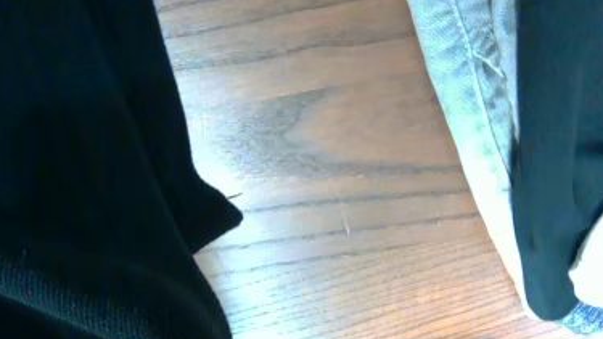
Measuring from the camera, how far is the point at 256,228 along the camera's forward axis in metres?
0.234

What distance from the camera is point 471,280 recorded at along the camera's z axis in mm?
297

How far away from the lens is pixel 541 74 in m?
0.185

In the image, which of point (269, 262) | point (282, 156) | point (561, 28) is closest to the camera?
point (561, 28)

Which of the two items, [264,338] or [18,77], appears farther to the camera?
[264,338]

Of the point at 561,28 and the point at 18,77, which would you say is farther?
the point at 561,28

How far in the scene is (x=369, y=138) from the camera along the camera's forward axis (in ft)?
0.725

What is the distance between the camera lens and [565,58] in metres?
0.180

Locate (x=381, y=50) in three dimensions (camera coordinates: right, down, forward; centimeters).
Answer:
(2.8, -4.3, 19.9)

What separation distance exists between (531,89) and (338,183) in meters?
0.080

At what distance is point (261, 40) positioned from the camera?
0.184 m

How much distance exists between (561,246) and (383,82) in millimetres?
111

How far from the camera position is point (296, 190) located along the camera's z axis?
0.745ft

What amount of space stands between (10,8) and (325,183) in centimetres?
13.9

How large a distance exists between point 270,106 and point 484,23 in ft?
0.256

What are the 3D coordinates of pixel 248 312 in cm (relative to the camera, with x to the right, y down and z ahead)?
(-2.8, 7.5, 26.7)

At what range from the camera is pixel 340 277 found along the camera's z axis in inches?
10.60

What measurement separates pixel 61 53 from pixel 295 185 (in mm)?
112

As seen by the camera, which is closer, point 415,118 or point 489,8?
point 489,8

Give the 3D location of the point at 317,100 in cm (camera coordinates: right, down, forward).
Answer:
(0.5, -2.6, 20.4)

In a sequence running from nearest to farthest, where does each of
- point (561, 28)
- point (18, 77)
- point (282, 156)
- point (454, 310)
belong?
point (18, 77), point (561, 28), point (282, 156), point (454, 310)

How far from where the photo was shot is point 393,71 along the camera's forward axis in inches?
8.09

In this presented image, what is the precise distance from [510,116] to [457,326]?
155 mm
